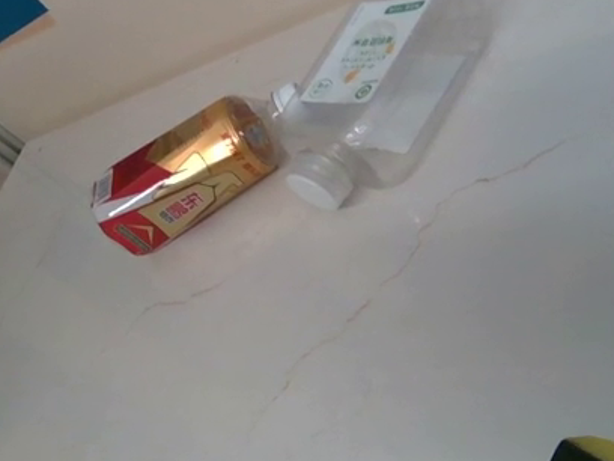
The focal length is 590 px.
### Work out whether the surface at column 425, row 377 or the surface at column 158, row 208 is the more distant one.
the surface at column 158, row 208

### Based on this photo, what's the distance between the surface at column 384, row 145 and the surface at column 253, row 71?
about 24.0 cm

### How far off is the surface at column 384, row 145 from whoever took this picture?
about 36.3 cm

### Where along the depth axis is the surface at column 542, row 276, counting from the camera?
about 29.3 cm

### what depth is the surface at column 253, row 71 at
about 55.9 cm

